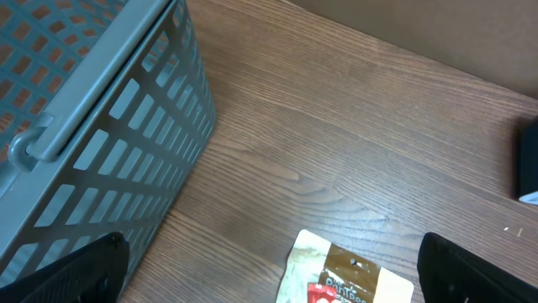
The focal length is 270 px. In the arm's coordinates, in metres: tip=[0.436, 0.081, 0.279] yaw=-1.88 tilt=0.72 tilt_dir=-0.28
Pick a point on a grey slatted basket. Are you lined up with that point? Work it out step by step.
Grey slatted basket: pixel (103, 155)
Spot straight below the gripper: (273, 232)
Offset right in the image ≈ -0.108 m
Offset up in the image ≈ 0.050 m
Image right, in the arm's axes = (cos(yaw), sin(yaw)) = (cos(-1.88), sin(-1.88)) = (-0.304, -0.953)
Image up, in the arm's axes = (-sin(yaw), cos(yaw)) = (0.953, -0.304)
Move = offset right · image right + offset up · image up = -0.108 · (-0.304, -0.953) + 0.050 · (0.953, -0.304) = (0.080, 0.088) m
Target = tip + move = (0.436, 0.081) + (0.080, 0.088) = (0.516, 0.169) m
Length of the move = √(0.080² + 0.088²) = 0.119 m
Lined up (within 0.02 m)? 0.119 ≥ 0.02, so no
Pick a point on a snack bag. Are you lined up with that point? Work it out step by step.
Snack bag: pixel (329, 276)
Spot straight below the gripper: (273, 232)
Offset right in the image ≈ 0.071 m
Offset up in the image ≈ -0.052 m
Image right, in the arm's axes = (cos(yaw), sin(yaw)) = (cos(-1.88), sin(-1.88)) = (-0.304, -0.953)
Image up, in the arm's axes = (-sin(yaw), cos(yaw)) = (0.953, -0.304)
Move = offset right · image right + offset up · image up = 0.071 · (-0.304, -0.953) + (-0.052) · (0.953, -0.304) = (-0.071, -0.052) m
Target = tip + move = (0.436, 0.081) + (-0.071, -0.052) = (0.365, 0.029) m
Length of the move = √((-0.071)² + (-0.052)²) = 0.088 m
Lined up (within 0.02 m)? 0.088 ≥ 0.02, so no
